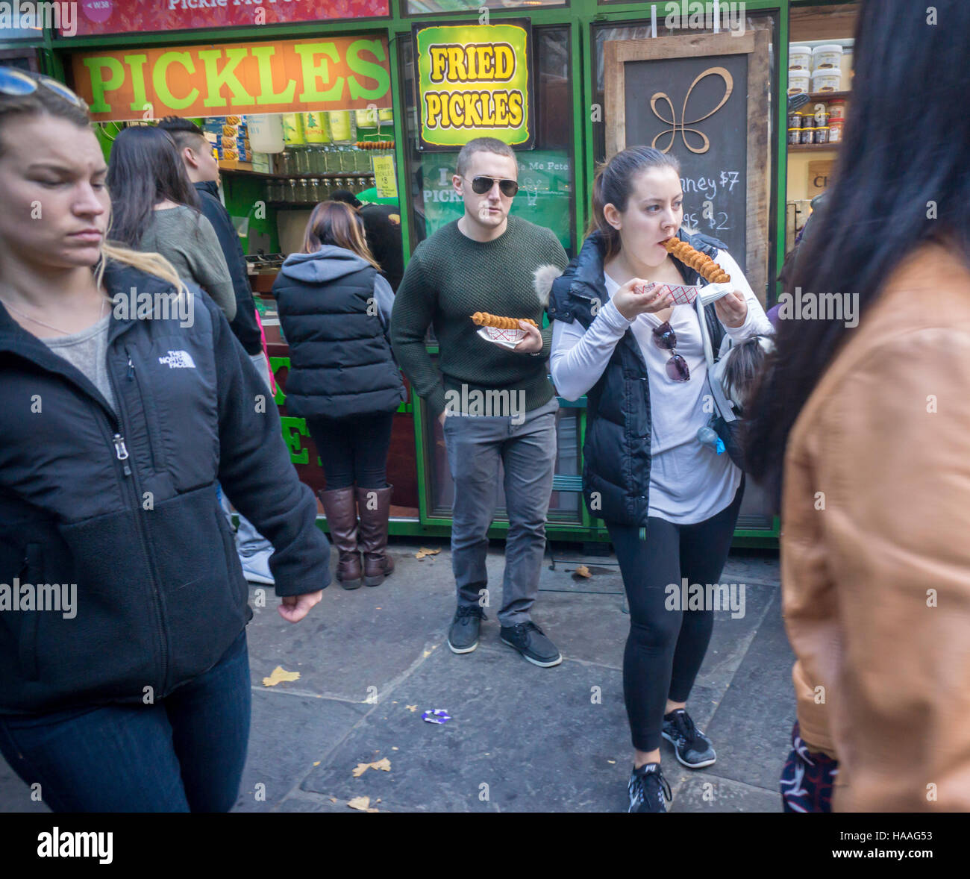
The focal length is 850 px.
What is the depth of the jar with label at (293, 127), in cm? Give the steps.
Edges: (291, 112), (295, 145)
Physical size ≈ 27.7 cm
Apparent size = √((295 - 291)² + (145 - 112)²) = 33 px
Distance = focal length · physical size / apparent size = 850 · 27.7 / 33 = 713.5 cm
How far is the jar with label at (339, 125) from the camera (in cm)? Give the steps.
Edges: (340, 110), (340, 144)
Physical size ≈ 25.9 cm
Apparent size = 144 - 110 = 34 px
Distance = focal length · physical size / apparent size = 850 · 25.9 / 34 = 647.5 cm
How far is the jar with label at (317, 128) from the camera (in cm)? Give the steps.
Edges: (315, 111), (315, 144)
Physical size ≈ 25.5 cm
Apparent size = 144 - 111 = 33 px
Distance = focal length · physical size / apparent size = 850 · 25.5 / 33 = 656.8 cm
